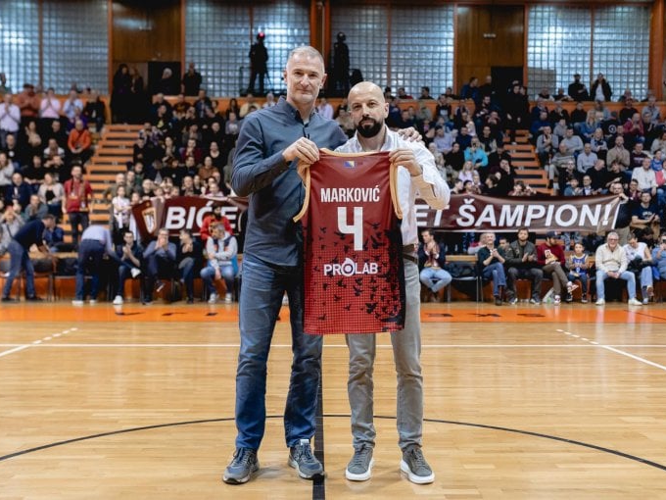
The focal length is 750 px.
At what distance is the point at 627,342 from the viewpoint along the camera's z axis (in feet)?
26.7

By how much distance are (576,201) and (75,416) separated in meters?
10.7

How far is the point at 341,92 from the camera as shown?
20.6m

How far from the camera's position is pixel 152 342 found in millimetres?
7987

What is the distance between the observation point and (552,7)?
22314mm

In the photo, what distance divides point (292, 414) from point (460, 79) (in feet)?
65.8

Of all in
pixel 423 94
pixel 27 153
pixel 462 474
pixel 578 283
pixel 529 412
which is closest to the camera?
pixel 462 474

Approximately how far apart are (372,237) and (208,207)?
996 cm

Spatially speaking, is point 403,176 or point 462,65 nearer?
point 403,176

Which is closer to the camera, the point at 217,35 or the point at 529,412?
the point at 529,412

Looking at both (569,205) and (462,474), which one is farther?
(569,205)

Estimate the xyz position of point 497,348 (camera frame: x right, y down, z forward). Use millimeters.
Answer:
(1680, 1008, 7668)

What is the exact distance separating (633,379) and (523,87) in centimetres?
1507

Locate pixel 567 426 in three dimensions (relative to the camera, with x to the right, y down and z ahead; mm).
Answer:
(1397, 1053, 4461)

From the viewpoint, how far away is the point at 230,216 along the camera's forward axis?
1344 cm

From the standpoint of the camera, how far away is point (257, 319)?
3.58 metres

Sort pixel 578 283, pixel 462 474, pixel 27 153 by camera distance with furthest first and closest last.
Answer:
pixel 27 153 → pixel 578 283 → pixel 462 474

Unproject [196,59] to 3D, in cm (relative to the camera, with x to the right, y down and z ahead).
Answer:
(-400, -557, 2188)

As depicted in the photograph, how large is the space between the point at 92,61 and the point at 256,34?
4813mm

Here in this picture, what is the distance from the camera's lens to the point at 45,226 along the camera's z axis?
13510 millimetres

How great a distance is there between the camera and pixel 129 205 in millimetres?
13264

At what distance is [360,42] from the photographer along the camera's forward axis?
22049mm

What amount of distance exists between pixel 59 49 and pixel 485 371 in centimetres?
1918
